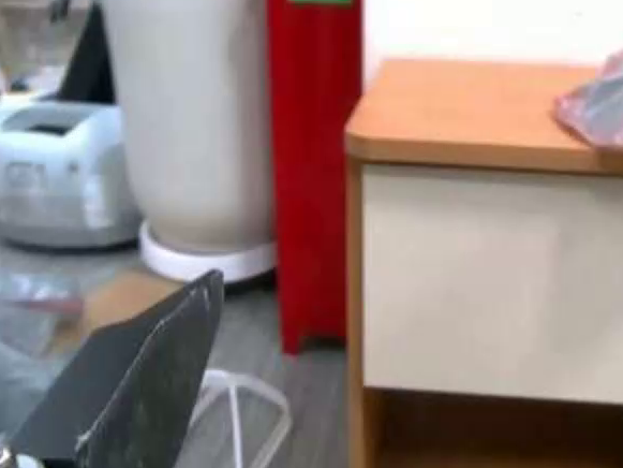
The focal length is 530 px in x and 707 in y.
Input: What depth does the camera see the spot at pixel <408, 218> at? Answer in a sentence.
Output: That's 39 cm.
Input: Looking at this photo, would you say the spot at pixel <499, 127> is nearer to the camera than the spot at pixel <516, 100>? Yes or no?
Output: Yes
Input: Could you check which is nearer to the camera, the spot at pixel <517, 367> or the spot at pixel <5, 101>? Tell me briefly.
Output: The spot at pixel <517, 367>, it seems.
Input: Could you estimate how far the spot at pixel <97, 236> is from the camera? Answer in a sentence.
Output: The depth is 134 cm.
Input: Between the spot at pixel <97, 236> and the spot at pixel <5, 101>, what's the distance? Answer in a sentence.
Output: My estimate is 40 cm.
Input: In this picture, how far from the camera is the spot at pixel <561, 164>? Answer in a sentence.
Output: Its depth is about 35 cm.
